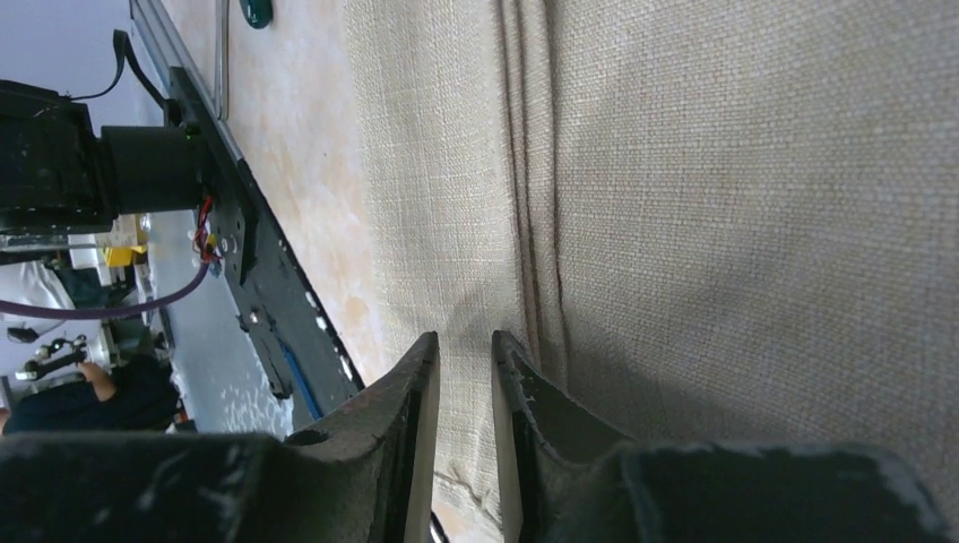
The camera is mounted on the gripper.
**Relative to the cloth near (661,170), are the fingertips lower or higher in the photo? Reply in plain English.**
The fingertips are lower in the photo.

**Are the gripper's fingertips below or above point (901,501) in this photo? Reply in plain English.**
In the photo, the gripper's fingertips are above point (901,501).

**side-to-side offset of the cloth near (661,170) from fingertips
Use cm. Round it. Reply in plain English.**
The lateral offset of the cloth near (661,170) from the gripper fingertips is 4cm right.

